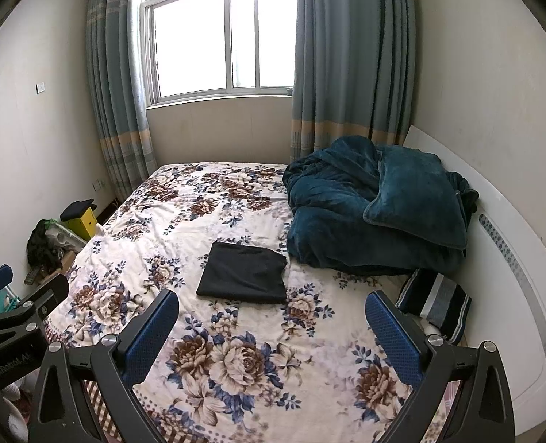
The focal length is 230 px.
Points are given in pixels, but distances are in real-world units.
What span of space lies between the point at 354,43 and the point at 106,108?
2.174 m

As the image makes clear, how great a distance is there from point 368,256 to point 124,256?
1060 mm

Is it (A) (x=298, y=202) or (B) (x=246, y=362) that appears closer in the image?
(B) (x=246, y=362)

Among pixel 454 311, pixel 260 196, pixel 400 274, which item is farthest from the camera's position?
pixel 260 196

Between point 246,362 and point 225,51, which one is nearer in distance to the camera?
point 246,362

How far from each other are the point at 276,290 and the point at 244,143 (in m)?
1.390

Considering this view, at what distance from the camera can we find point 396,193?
723 millimetres

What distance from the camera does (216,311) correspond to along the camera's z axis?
2.392 feet

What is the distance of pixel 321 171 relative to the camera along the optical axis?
1053 mm

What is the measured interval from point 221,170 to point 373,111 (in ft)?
3.912

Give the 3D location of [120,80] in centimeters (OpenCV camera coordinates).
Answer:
(-134.8, -128.7, 140.7)

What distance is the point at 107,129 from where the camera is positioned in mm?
1695

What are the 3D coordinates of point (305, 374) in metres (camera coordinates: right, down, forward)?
(0.099, 0.450, 0.559)

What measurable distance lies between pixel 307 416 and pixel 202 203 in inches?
44.70

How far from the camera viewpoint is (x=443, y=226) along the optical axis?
625mm

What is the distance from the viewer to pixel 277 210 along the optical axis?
1.179 m

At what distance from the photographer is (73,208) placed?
1.425 m

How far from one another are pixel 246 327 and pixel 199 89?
1.961 m

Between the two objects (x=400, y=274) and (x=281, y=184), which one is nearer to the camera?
(x=400, y=274)

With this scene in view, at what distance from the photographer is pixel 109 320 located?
2.081 feet

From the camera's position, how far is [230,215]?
3.770ft

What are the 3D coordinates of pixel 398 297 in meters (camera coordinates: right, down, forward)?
(0.472, 0.280, 0.725)

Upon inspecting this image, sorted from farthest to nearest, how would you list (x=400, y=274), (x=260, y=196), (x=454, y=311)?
(x=260, y=196) → (x=400, y=274) → (x=454, y=311)
